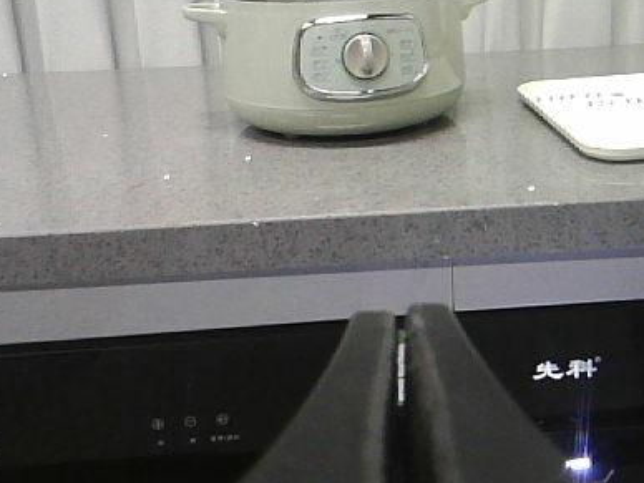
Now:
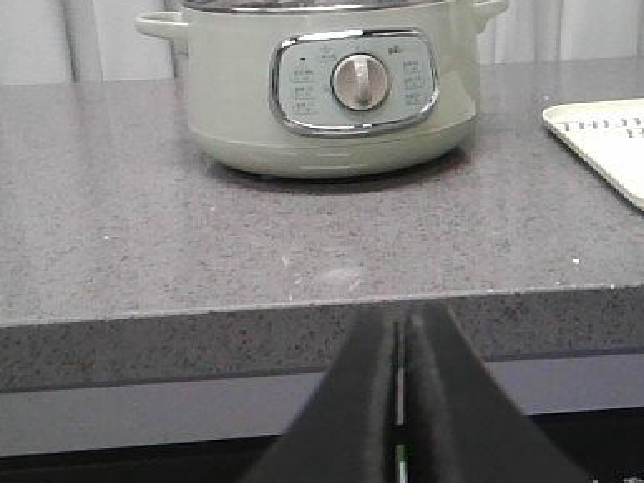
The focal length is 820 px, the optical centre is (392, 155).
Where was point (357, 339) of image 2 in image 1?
on the gripper
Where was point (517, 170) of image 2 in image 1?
[493, 130]
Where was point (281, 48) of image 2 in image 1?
[302, 30]
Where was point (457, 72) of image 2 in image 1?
[444, 50]
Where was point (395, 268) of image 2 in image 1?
[392, 194]
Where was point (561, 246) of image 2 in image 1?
[521, 179]
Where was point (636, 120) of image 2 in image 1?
[597, 94]
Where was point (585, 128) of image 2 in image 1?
[553, 100]
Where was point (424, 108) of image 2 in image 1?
[416, 78]
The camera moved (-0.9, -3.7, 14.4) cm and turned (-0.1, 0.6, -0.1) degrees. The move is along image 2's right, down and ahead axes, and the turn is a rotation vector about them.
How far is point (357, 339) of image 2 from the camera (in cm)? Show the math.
In image 1: it moves with the camera, so can't triangulate
Depth ≈ 10.3 cm
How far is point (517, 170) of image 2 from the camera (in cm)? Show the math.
In image 1: (493, 130)
Lens distortion: small
Corrected for the turn = (493, 130) rotated by (0.1, -0.6, 0.1) degrees = (484, 129)
Shift in y = 129 − 170 = -41 px
Pixels from centre = 129 − 155 = -26 px
Depth = (focal length × move down − pixels from centre × move ahead) ÷ shift = (820 × (-3.7) − (-26) × 14.4) ÷ (-41) = (-3034 − (-374.4)) ÷ (-41) = -2659.6 ÷ (-41) = 64.9 cm
